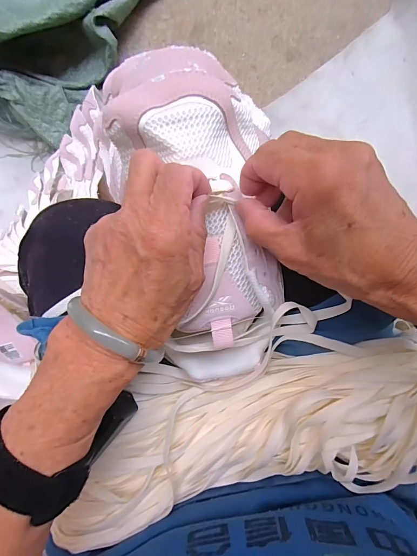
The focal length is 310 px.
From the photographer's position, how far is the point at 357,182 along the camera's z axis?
150mm

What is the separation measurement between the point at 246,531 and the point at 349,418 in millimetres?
107

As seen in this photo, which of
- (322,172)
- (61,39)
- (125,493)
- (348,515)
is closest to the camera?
(322,172)

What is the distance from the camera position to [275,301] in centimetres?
23.3

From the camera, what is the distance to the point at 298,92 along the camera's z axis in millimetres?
663

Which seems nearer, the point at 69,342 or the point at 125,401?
the point at 69,342

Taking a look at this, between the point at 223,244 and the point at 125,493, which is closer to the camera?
the point at 223,244

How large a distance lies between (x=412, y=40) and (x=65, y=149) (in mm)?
732

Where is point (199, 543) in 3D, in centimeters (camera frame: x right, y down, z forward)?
(-0.6, 18.1, 21.2)

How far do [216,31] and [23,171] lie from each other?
1.639 ft

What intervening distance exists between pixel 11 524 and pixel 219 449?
5.84 inches

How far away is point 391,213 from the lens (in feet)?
0.51

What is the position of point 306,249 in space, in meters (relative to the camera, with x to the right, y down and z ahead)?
(0.055, -0.016, 0.174)

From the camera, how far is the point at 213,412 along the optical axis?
0.27m

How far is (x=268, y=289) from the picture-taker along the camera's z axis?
0.23 metres

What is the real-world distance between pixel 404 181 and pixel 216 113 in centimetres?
69.7

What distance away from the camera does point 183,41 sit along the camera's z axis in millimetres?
656

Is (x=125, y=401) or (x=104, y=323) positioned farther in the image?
(x=125, y=401)

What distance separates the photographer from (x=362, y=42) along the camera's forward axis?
664mm

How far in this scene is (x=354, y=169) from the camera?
150 millimetres

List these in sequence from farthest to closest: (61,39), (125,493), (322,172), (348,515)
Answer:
1. (61,39)
2. (125,493)
3. (348,515)
4. (322,172)

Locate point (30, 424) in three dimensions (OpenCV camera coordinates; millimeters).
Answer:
(-93, 77, 163)

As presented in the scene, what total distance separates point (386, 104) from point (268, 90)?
261mm
